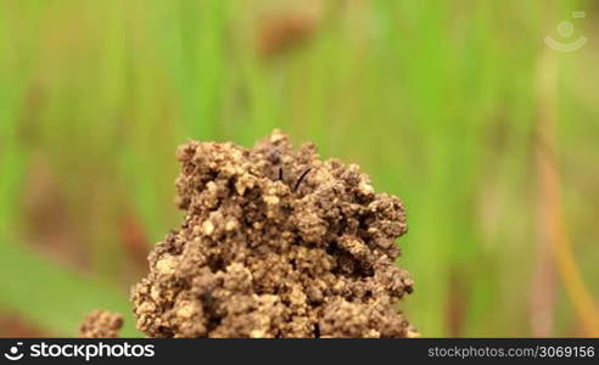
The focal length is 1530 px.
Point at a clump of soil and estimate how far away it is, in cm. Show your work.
Position in the image: (275, 250)
Edge pixels: (151, 252), (397, 250)
Size in pixels = √((397 − 151)² + (252 − 250)²) = 246 px
True size ≈ 4.5 cm
Depth = focal length × true size / size in pixels = 1530 × 4.5 / 246 = 28.0 cm
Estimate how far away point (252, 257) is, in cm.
27.8
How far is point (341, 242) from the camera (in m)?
0.28
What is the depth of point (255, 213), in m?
0.28
